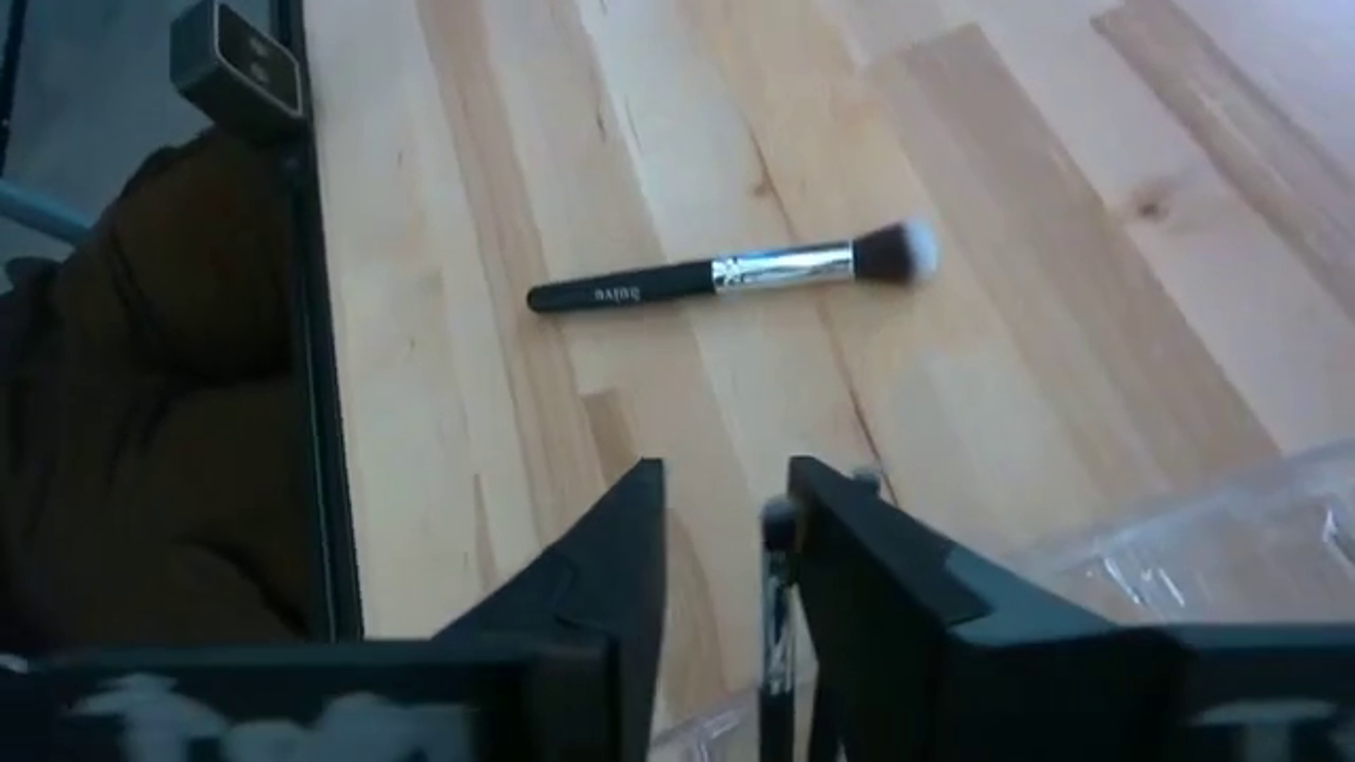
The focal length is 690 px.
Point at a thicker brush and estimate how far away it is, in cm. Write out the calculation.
Position in the image: (892, 255)
Opposite edges: (574, 310), (937, 247)
Span in pixels = sqrt((937 - 574)^2 + (310 - 247)^2) = 368 px
Physical span: about 12.3 cm
Distance from the camera = focal length * physical span / span in pixels = 690 * 12.3 / 368 = 23.1 cm
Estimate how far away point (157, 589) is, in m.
0.464
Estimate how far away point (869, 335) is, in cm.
21.9
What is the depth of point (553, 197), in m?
0.274
